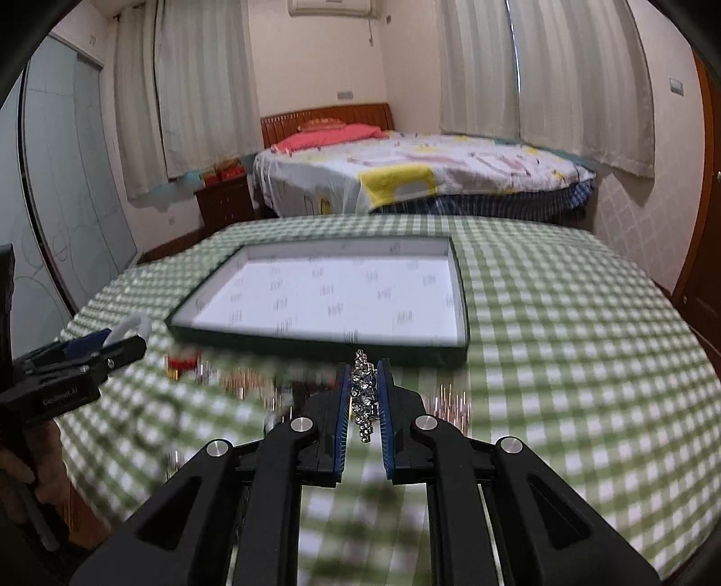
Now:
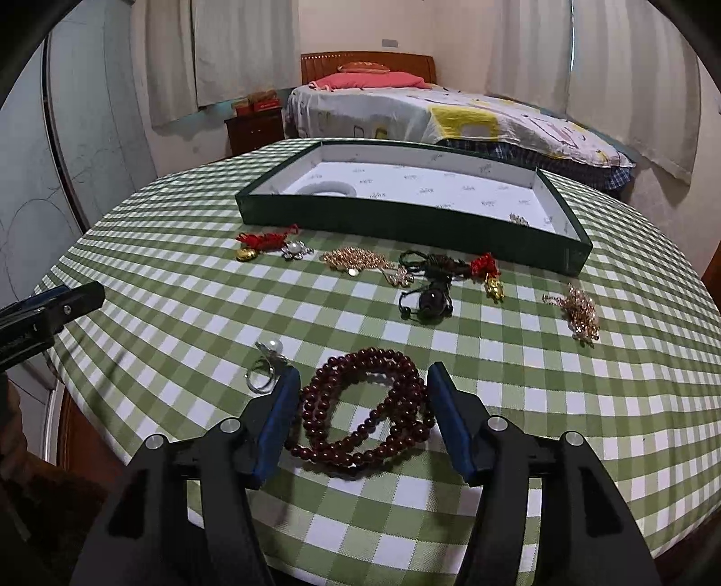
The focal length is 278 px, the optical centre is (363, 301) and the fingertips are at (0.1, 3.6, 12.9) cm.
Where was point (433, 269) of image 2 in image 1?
[300, 388]
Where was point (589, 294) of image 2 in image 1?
[472, 390]
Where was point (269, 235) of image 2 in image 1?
[186, 361]
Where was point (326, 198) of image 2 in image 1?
[224, 328]
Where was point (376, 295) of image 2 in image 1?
[250, 416]
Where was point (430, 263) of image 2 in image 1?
[301, 381]
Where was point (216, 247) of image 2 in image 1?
[154, 366]
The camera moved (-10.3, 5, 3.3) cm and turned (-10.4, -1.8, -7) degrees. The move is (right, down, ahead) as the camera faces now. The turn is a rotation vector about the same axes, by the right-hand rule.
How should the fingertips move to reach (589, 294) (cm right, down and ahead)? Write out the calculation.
Same point in image 1: (472, 390)
Lens distortion: too large to triangulate
Estimated depth ≈ 17.8 cm
Right of the camera ≈ 19.2 cm
Down from the camera ≈ -0.6 cm
Offset = (right, down, depth) - fingertips = (19.2, -0.6, 17.8) - (0.1, 3.6, 12.9) = (19.1, -4.2, 4.9) cm
Between the fingers? no
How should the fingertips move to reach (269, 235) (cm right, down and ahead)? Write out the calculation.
Same point in image 1: (186, 361)
Lens distortion: too large to triangulate
Estimated depth ≈ 22.1 cm
Right of the camera ≈ -8.0 cm
Down from the camera ≈ -5.6 cm
Offset = (right, down, depth) - fingertips = (-8.0, -5.6, 22.1) - (0.1, 3.6, 12.9) = (-8.1, -9.2, 9.2) cm
Between the fingers? no
